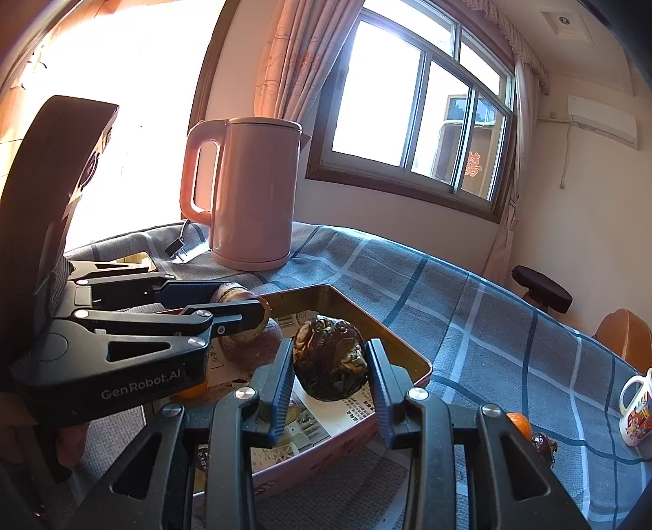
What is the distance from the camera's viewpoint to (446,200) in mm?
1491

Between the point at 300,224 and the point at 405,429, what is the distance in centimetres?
47.4

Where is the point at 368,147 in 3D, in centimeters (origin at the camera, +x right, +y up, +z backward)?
(21.5, 72.7, -121.3)

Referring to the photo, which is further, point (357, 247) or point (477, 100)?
point (477, 100)

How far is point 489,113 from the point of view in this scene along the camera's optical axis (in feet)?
4.641

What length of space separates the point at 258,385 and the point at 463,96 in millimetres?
2058

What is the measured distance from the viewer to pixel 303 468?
107mm

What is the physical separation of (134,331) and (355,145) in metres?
1.341

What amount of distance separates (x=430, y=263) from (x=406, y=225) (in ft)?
3.774

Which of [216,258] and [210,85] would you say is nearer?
[216,258]

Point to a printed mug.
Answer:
(636, 408)

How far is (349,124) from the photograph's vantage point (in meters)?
1.103

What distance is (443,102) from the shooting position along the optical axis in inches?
48.29

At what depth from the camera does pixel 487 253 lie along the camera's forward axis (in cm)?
198.8

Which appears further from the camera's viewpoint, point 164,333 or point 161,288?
point 161,288

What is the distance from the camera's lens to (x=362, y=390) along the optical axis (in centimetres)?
20.1

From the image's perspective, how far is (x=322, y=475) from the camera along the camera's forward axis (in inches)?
5.04

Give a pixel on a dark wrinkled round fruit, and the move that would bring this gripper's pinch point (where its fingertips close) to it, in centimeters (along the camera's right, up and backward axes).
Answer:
(330, 361), offset (0.0, 0.4, 3.1)

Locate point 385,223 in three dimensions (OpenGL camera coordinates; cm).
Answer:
(32.1, 32.8, -137.2)
